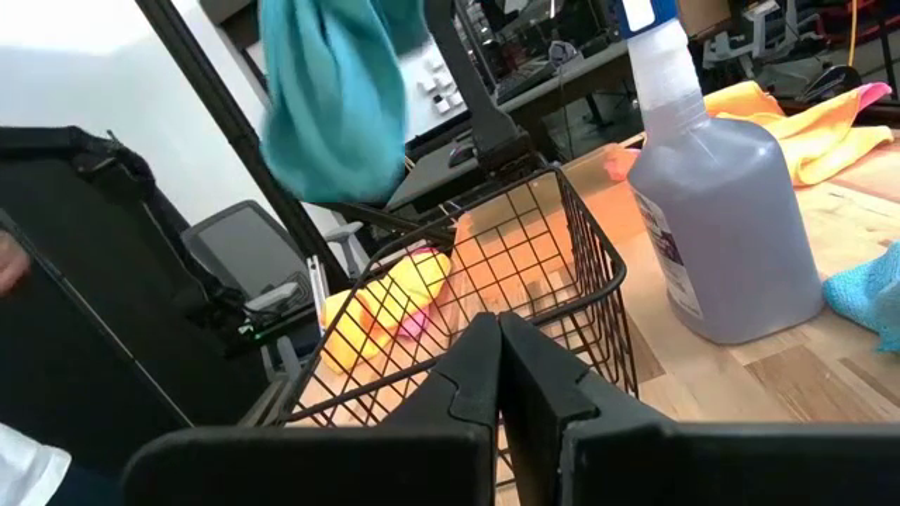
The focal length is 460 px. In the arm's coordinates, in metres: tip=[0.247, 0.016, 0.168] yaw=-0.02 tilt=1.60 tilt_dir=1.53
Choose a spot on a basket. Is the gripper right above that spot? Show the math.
Basket: pixel (563, 267)
Going straight down, the gripper lands: below the image
Offset right in the image ≈ 0.042 m
Offset up in the image ≈ 0.405 m
Image right, in the arm's axes = (cos(yaw), sin(yaw)) = (cos(-0.02), sin(-0.02)) = (1.000, -0.020)
Image up, in the arm's axes = (-sin(yaw), cos(yaw)) = (0.020, 1.000)
Move = offset right × image right + offset up × image up = 0.042 × (1.000, -0.020) + 0.405 × (0.020, 1.000) = (0.050, 0.404) m
New position = tip + move = (0.247, 0.016) + (0.050, 0.404) = (0.297, 0.420) m
Length of the move = √(0.050² + 0.404²) = 0.407 m
Lined up (within 0.02 m)? 0.407 ≥ 0.02, so no
